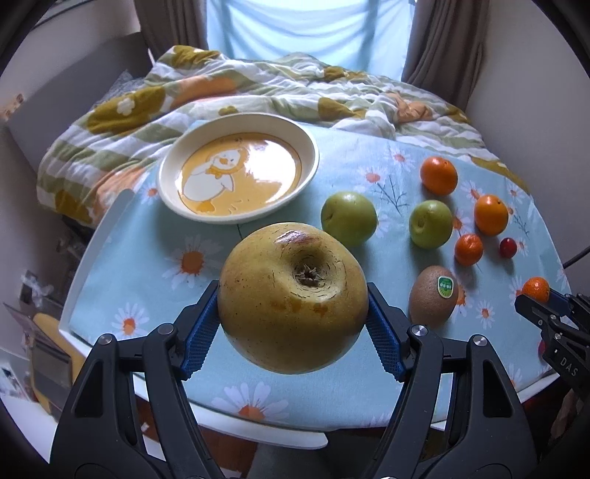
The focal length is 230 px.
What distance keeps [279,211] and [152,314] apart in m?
0.174

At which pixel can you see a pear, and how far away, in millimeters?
(293,299), 72 millimeters

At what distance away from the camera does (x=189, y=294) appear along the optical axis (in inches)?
7.63

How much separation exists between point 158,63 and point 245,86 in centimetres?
50.2

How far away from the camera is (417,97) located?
88.1 centimetres

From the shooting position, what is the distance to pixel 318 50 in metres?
1.137

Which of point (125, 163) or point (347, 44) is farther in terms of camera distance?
point (347, 44)

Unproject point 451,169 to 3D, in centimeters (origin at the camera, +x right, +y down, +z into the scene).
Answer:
(21.1, -7.4, 24.3)

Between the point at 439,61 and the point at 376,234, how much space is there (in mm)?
1401

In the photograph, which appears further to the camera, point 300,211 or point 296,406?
point 300,211

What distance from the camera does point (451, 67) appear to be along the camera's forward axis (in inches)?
34.33

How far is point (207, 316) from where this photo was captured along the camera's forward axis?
0.262 ft

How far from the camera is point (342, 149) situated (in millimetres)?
318

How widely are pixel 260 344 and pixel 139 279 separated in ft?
0.644

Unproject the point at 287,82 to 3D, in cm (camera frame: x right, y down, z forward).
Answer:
(-2.5, -57.4, 78.6)

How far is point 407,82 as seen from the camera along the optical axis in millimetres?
1104

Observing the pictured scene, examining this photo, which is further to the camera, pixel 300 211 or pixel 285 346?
pixel 300 211

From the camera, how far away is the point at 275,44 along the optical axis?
44.32 inches
